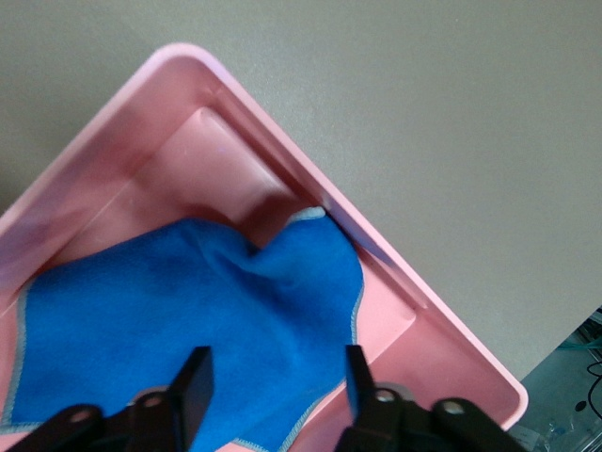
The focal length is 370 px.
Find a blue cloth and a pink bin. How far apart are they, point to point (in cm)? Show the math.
Blue cloth: at (116, 317), depth ~ 23.4 cm
Pink bin: at (182, 145), depth ~ 22.4 cm
Difference across the image ~ 11.8 cm
Depth difference = 23.4 - 22.4 = 1.0 cm
Total distance = sqrt(difference across the image**2 + depth difference**2) = sqrt(11.8**2 + 1.0**2) = 11.8 cm
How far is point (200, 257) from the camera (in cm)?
22.4
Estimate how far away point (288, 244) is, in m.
0.203
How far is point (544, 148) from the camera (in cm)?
27.1
